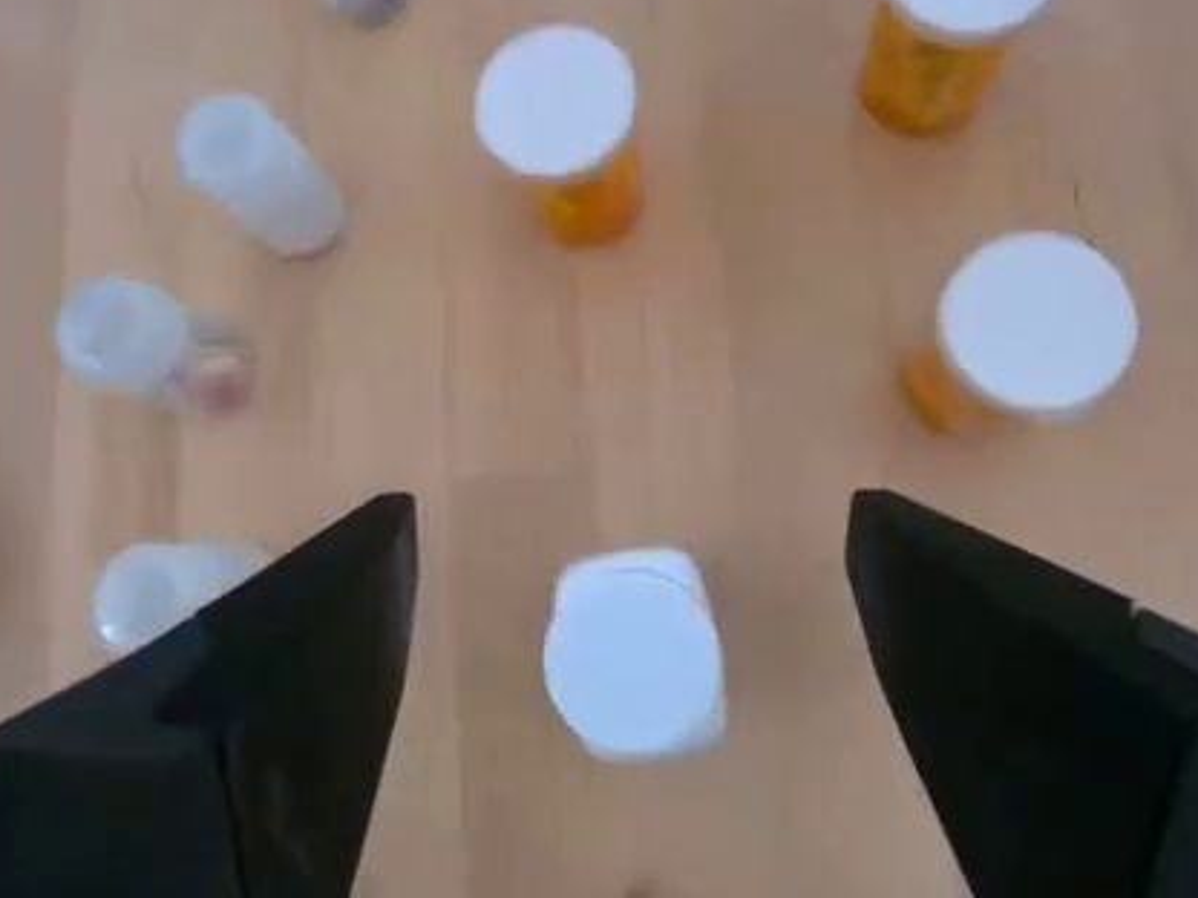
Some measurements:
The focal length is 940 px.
> Looking at a see-through print of this image from the printed side, is the white bottle at x=251, y=168 to the right or left of the round cap at x=557, y=82?
left
> If the white bottle at x=251, y=168 tows the round cap at x=557, y=82 behind it, which way is the pair heading in the image, right or left?
left
